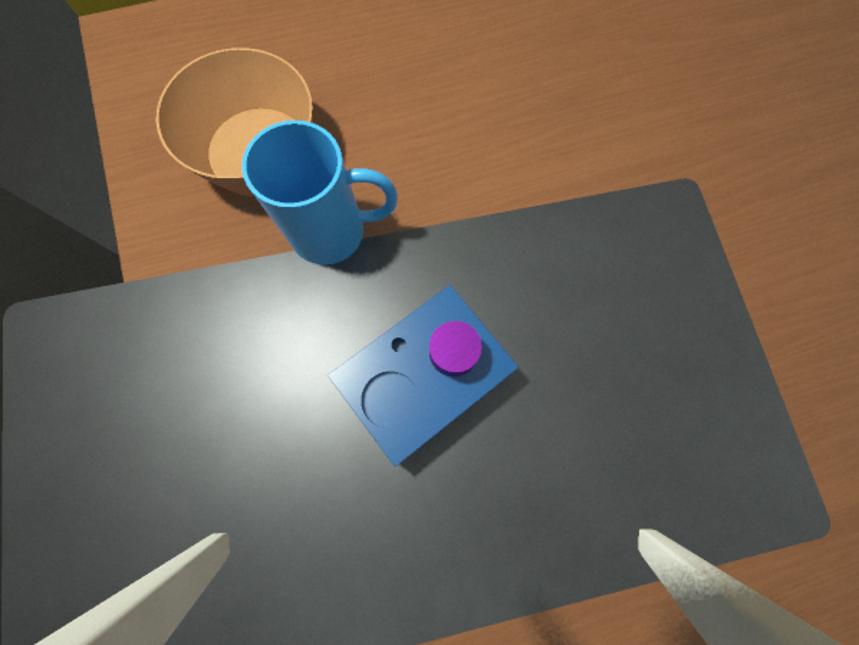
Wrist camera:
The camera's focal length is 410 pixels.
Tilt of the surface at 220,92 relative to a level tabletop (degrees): 71
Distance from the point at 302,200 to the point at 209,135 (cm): 11.8
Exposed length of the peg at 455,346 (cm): 2.6
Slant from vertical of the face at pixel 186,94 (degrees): 16
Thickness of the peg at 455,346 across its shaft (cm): 3.9
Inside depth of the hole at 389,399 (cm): 0.6
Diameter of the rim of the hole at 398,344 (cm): 1.2
